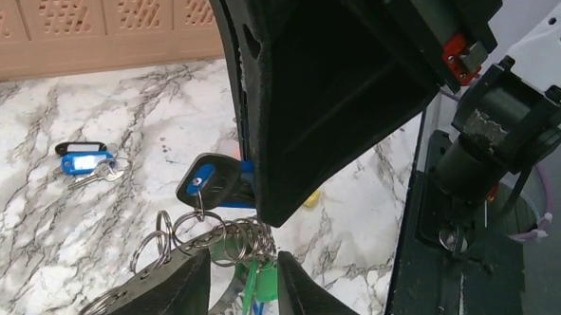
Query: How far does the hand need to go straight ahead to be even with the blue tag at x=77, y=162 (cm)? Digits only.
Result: 18.7
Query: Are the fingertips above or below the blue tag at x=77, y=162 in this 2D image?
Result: Below.
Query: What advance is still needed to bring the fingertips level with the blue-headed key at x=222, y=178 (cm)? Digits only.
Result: 1.8
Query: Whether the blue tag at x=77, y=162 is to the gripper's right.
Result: Nope.
